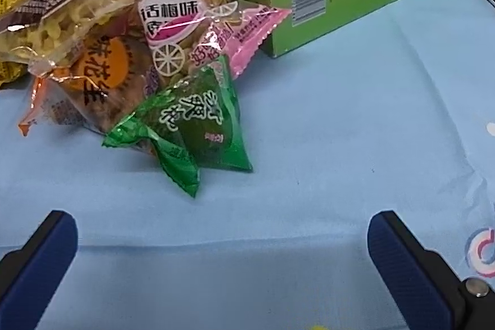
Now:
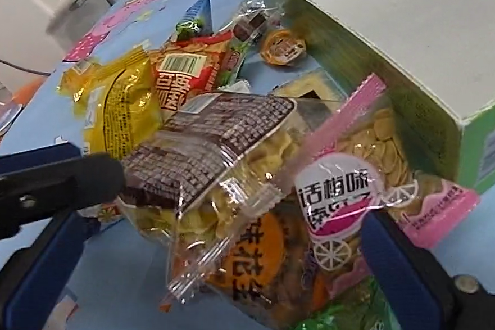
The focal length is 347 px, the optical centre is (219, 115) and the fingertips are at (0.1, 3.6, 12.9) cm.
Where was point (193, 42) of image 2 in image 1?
out of view
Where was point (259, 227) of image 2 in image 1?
[108, 46]
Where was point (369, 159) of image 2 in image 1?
out of view
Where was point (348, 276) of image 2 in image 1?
[183, 77]
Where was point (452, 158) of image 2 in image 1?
out of view
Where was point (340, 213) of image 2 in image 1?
[174, 23]
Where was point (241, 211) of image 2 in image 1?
[95, 15]
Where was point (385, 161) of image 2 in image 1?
out of view
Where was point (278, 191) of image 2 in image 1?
[124, 5]
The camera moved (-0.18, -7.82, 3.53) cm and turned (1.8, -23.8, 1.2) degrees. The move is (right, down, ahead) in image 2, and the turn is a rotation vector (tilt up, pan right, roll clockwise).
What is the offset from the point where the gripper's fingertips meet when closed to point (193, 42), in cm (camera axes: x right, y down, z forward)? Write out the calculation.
Match in image 1: out of view, so can't triangulate
Estimated depth ~ 27.5 cm
Right of the camera = (x - centre x) * depth / focal length = (193 - 219) * 27.5 / 347 = -2.1 cm
Down from the camera = (y - centre y) * depth / focal length = (42 - 115) * 27.5 / 347 = -5.8 cm
Offset = (right, down, depth) - fingertips = (-2.1, -5.8, 27.5) - (0.1, 3.6, 12.9) = (-2.2, -9.4, 14.6) cm
Between the fingers? no
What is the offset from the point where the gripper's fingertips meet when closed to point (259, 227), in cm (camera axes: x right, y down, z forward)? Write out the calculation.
Match in image 1: (108, 46)
Lens distortion: small
Without the rotation = (108, 46) rotated by (-1.8, 23.8, -1.2) degrees = (255, 61)
Shift in y = 61 - 227 = -166 px
Pixels from centre = 61 - 115 = -54 px
Depth = (focal length * move down - pixels from centre * move ahead) / shift = (347 * (-7.82) - (-54) * 3.53) / (-166) = (-2713.54 - (-190.62)) / (-166) = -2522.92 / (-166) = 15.2 cm
Right of the camera ~ 1.8 cm
Down from the camera ~ 5.1 cm
Offset = (right, down, depth) - fingertips = (1.8, 5.1, 15.2) - (0.1, 3.6, 12.9) = (1.7, 1.5, 2.3) cm
Between the fingers? no
